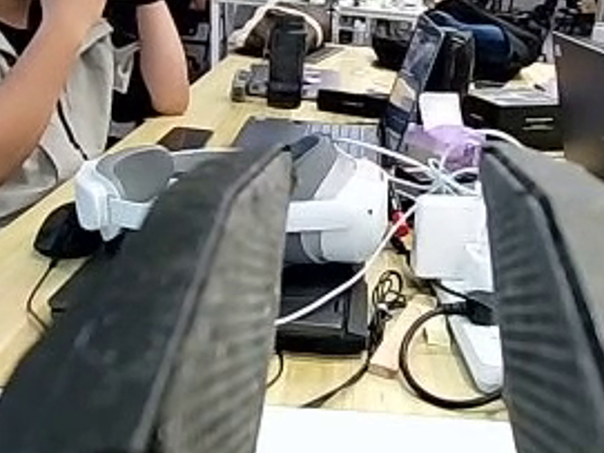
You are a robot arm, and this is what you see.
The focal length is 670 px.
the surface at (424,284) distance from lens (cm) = 70.3
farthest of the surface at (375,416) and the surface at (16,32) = surface at (16,32)
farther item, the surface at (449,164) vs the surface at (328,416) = surface at (449,164)
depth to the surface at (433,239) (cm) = 64.7
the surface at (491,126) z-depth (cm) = 124.7
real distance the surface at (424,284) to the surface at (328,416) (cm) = 23.8
